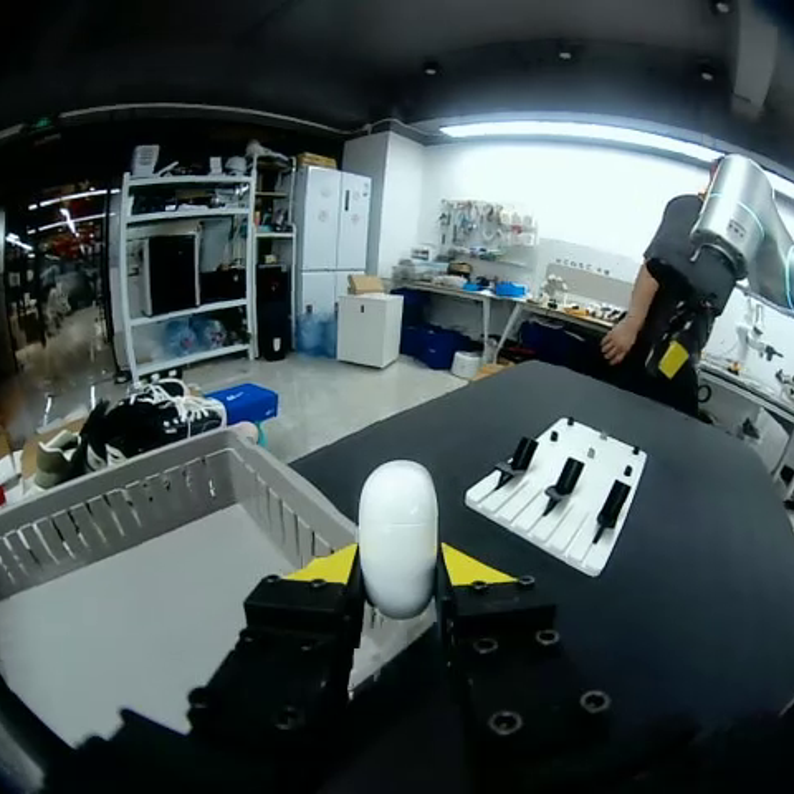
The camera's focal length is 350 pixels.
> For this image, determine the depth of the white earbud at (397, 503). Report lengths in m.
0.104 metres
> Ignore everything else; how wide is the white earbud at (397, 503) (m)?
0.024 metres
